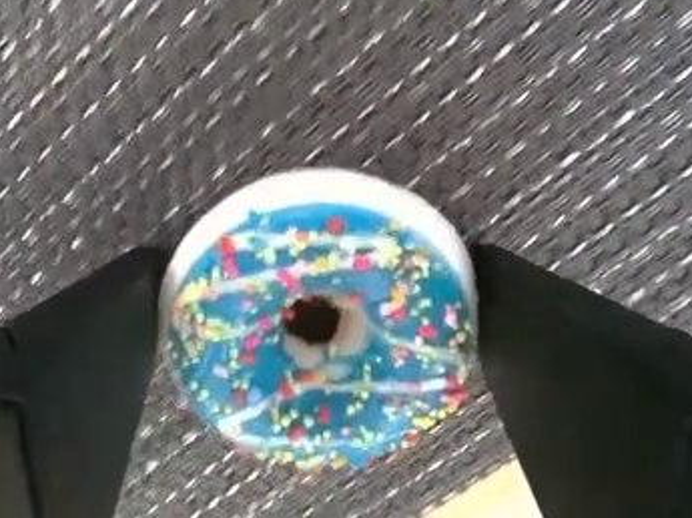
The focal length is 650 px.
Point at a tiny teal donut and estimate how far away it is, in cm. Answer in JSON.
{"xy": [323, 410], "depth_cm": 9.6}
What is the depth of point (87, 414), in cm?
7.3
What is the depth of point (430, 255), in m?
0.090
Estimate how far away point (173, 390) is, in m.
0.120
